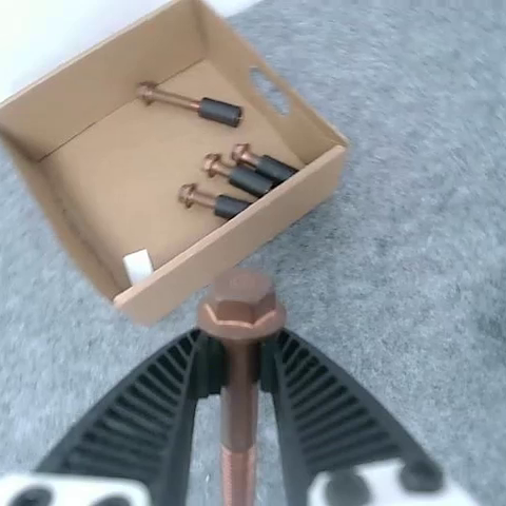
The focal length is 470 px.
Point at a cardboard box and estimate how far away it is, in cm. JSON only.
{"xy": [104, 160], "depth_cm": 40.0}
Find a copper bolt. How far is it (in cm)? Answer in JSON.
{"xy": [240, 311], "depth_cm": 11.1}
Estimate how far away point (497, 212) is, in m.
0.374
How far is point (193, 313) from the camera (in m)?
0.353
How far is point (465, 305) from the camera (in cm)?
35.1
